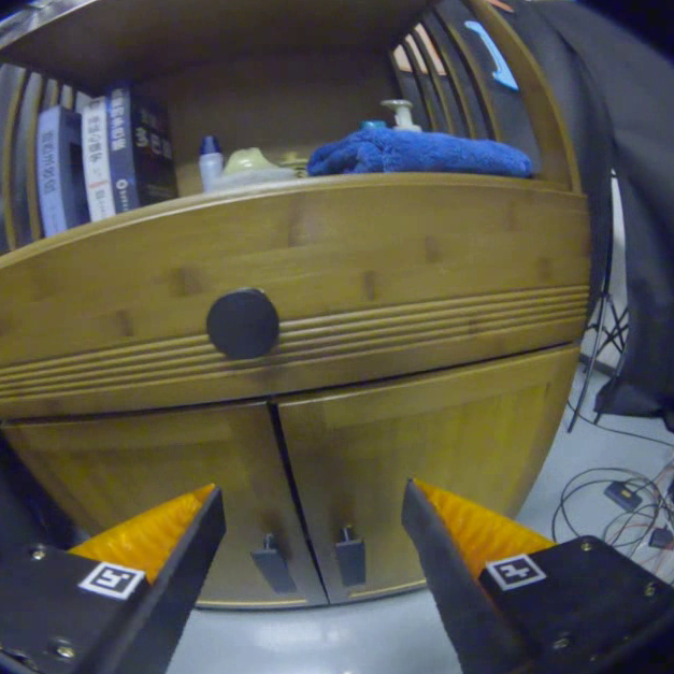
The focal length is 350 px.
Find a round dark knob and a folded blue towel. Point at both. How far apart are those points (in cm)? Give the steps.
Round dark knob: pixel (242, 325), depth ≈ 19.0 cm
Folded blue towel: pixel (418, 154), depth ≈ 21.1 cm
Difference across the image ≈ 19.4 cm
Depth difference = 21.1 - 19.0 = 2.1 cm
Straight-line distance = √(difference across the image² + depth difference²) = √(19.4² + 2.1²) = 19.5 cm
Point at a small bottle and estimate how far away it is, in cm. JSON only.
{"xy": [210, 161], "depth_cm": 37.6}
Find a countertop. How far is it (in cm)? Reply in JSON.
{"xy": [262, 188], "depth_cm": 17.9}
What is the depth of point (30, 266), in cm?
17.5
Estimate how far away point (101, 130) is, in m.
0.282
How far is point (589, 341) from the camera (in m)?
0.959
